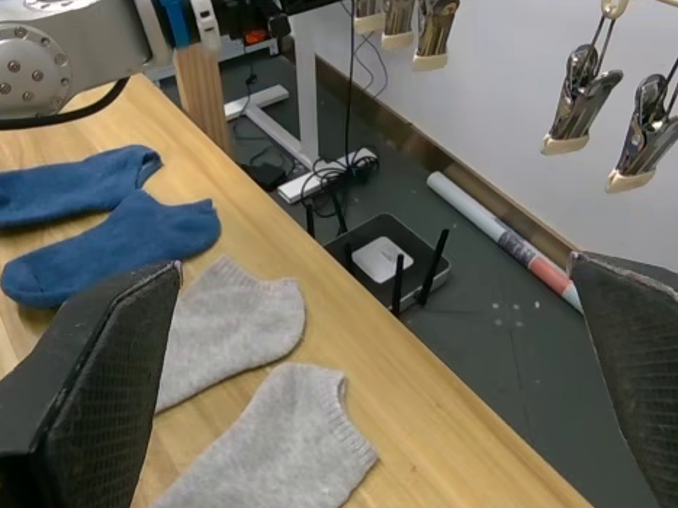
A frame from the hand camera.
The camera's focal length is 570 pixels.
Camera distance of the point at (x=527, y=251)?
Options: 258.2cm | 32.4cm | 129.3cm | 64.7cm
129.3cm
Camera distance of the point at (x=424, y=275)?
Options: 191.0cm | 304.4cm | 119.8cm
119.8cm
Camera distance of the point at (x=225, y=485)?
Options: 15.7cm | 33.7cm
33.7cm
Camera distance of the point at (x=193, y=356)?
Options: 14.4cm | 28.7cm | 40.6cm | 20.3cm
40.6cm
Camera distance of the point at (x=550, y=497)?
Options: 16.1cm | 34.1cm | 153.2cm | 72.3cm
34.1cm
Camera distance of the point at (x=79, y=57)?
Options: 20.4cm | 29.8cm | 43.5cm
29.8cm
